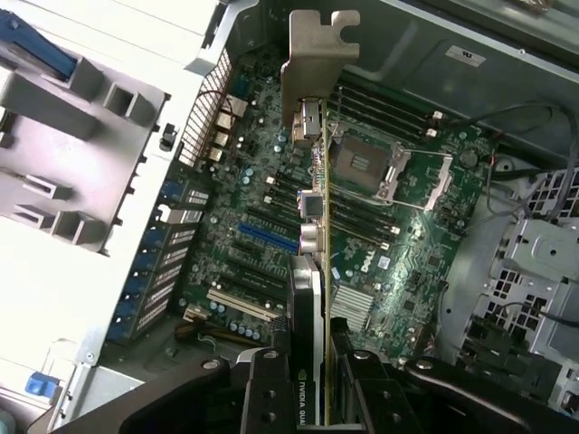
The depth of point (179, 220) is 32.0 cm.
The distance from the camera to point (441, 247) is 41.2 cm.
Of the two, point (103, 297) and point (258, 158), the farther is point (258, 158).
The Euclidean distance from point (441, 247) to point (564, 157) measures 17.4 cm.
